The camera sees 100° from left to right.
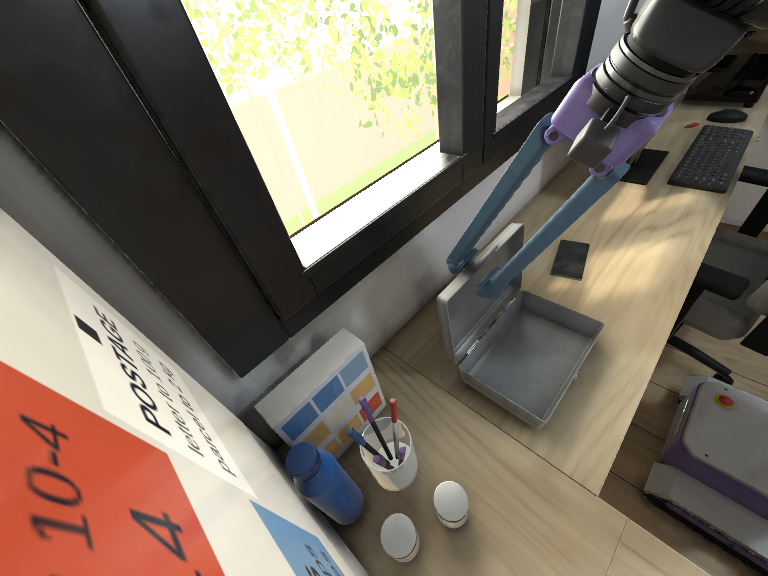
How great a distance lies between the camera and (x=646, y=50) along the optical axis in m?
0.227

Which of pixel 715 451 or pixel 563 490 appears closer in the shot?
pixel 563 490

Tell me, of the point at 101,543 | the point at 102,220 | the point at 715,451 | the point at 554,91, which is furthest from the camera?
the point at 715,451

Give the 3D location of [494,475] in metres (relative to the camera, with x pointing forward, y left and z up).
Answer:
(0.521, -0.178, -0.303)

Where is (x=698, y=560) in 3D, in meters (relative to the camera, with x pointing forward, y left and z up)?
(0.938, -0.913, -0.791)

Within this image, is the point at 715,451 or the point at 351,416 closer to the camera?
the point at 351,416

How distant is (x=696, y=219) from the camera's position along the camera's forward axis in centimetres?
85.5

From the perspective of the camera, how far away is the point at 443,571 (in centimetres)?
45.0

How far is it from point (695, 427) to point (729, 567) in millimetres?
382

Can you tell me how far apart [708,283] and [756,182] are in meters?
0.592

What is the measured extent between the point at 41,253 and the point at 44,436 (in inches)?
6.98

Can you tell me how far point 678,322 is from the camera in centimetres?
93.4

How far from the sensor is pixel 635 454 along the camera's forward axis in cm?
114.7

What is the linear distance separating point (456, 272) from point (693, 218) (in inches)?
30.88

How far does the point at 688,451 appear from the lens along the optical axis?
93.9 centimetres

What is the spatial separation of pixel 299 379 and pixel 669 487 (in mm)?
1192

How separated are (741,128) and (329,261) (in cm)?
158.3

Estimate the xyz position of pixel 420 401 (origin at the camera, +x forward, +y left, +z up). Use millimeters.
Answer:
(631, -71, -222)

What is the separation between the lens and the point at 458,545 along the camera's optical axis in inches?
18.40

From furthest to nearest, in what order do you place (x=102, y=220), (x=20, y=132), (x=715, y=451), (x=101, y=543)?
1. (x=715, y=451)
2. (x=102, y=220)
3. (x=20, y=132)
4. (x=101, y=543)

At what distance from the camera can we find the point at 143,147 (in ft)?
0.922

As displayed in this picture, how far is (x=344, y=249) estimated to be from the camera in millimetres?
480

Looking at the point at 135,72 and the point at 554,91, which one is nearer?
the point at 135,72
